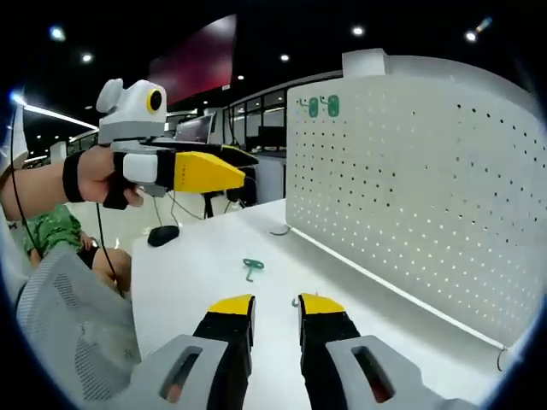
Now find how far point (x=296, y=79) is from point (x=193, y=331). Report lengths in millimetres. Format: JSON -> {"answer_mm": 4764}
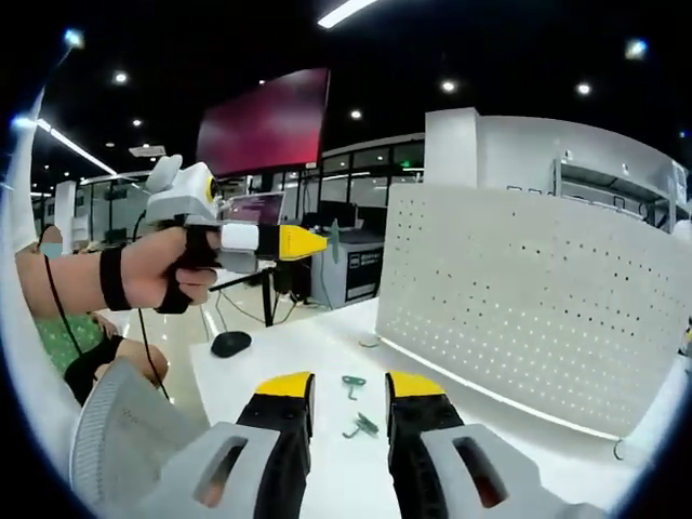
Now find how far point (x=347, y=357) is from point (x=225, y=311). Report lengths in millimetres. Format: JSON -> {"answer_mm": 2170}
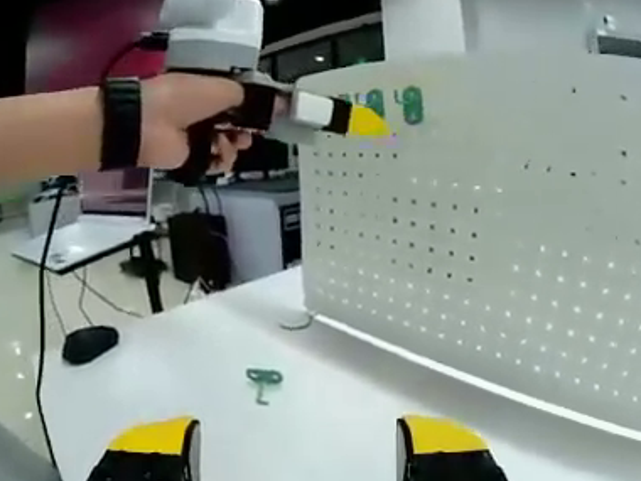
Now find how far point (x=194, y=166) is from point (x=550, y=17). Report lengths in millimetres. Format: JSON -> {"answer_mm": 2924}
